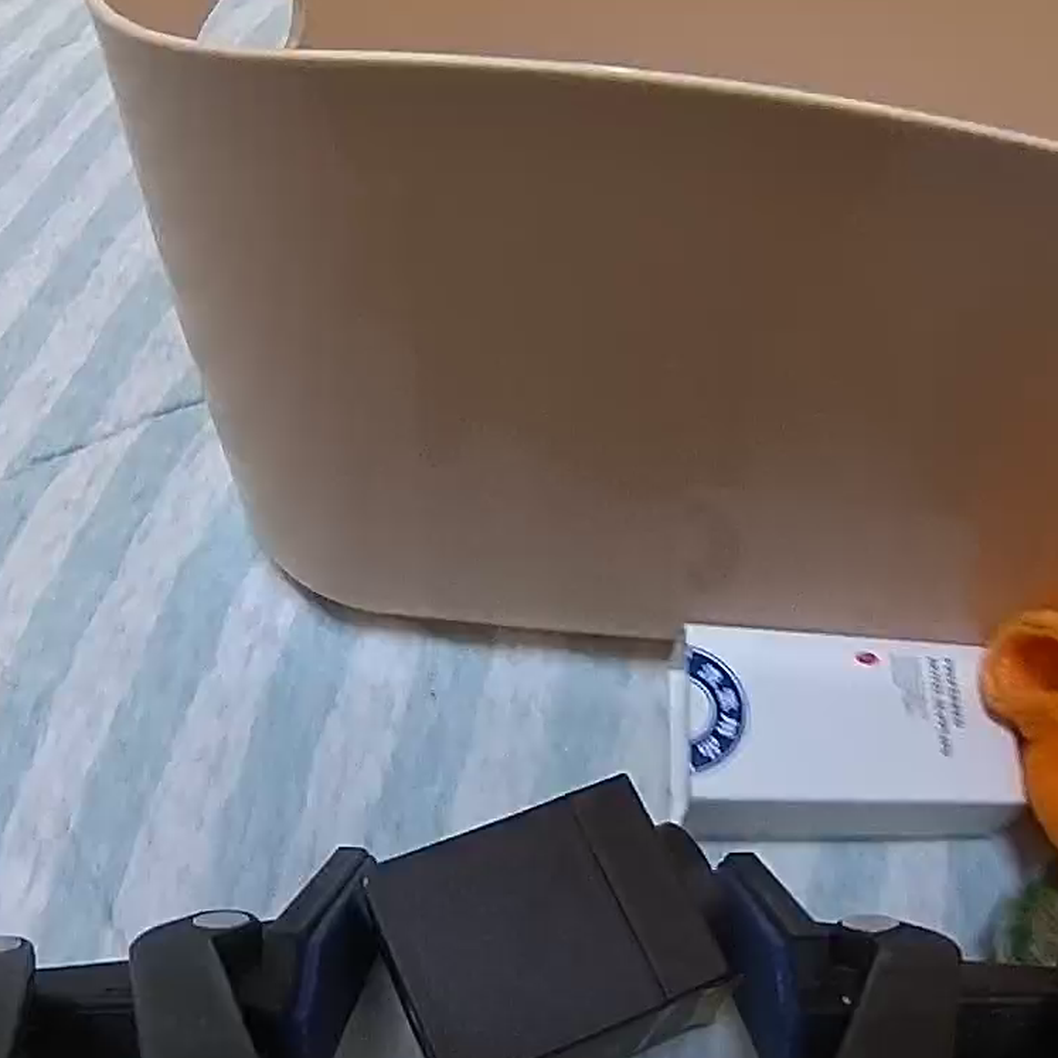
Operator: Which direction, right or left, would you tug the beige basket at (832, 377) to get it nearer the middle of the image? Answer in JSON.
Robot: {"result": "left"}
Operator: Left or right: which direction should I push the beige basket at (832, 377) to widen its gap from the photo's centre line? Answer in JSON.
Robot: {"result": "right"}
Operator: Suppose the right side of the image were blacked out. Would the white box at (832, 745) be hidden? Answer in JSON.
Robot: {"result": "yes"}
